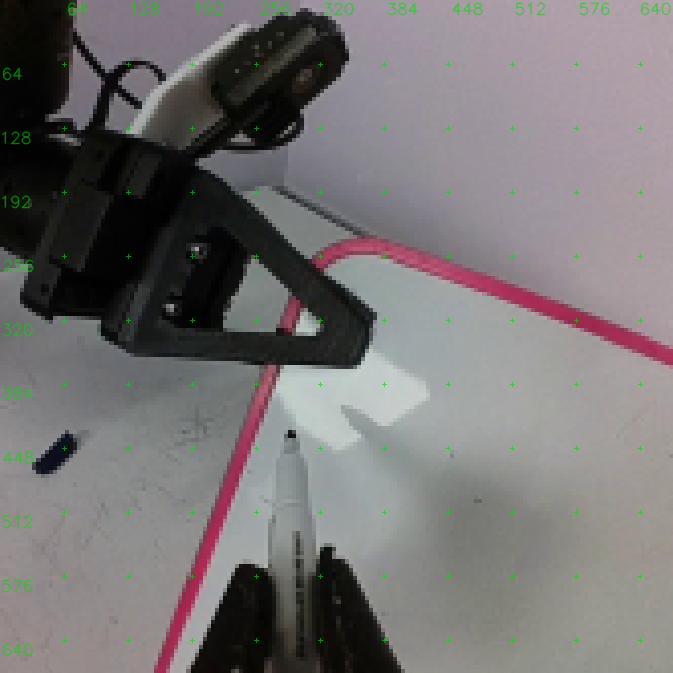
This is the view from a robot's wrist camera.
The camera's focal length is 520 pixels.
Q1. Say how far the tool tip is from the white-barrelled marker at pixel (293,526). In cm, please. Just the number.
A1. 1.2

